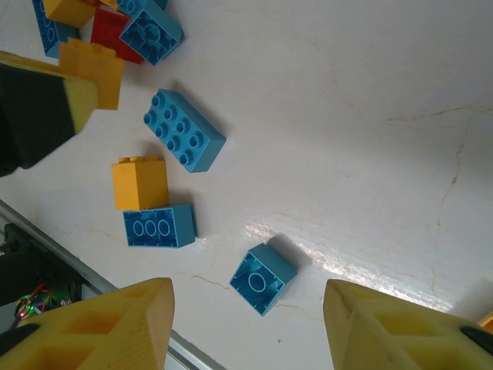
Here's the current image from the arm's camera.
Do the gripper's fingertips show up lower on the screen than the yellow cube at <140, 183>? Yes.
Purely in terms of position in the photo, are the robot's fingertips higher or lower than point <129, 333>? In the photo, the robot's fingertips appear higher than point <129, 333>.
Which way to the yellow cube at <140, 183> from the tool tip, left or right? Confirmed: left.
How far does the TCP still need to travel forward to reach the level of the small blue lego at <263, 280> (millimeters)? 75 millimeters forward.
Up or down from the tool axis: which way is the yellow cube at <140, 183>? In the tool frame, the vertical direction toward the yellow cube at <140, 183> is down.
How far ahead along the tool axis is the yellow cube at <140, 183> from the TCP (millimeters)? Estimated 144 millimeters.
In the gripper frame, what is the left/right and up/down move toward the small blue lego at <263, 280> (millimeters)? Move the gripper 10 millimeters right and 67 millimeters down.
